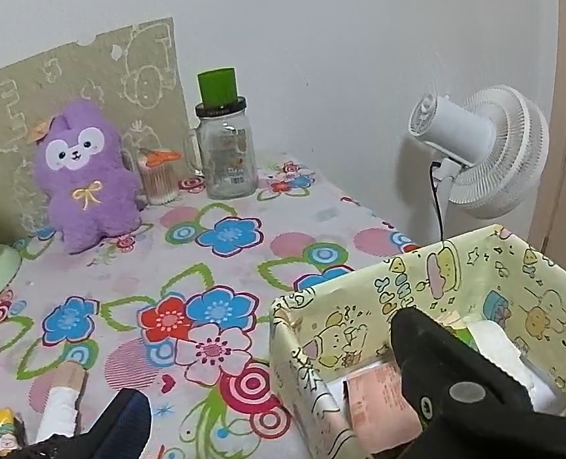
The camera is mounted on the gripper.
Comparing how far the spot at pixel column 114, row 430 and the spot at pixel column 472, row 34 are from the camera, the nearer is the spot at pixel column 114, row 430.
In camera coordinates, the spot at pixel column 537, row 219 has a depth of 46.1 inches.
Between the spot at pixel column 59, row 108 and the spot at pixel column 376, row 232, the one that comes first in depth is the spot at pixel column 376, row 232.
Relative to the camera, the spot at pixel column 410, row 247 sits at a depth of 17.4 inches.
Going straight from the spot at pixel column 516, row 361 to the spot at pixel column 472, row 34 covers 34.3 inches.
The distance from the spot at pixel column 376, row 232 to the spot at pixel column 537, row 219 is 40.2 inches.
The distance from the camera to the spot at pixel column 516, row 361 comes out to 9.6 inches.
